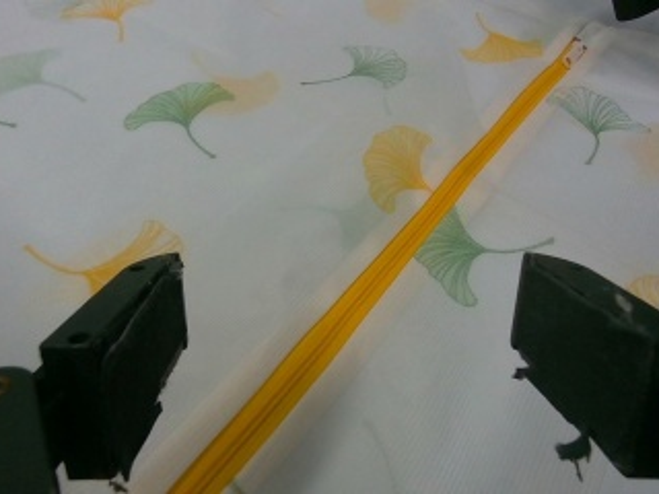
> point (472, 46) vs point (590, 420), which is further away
point (472, 46)
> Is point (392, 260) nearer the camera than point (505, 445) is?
no
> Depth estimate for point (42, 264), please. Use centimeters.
16.4
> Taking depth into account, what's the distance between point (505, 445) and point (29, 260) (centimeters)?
18.0
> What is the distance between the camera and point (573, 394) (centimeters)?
7.9
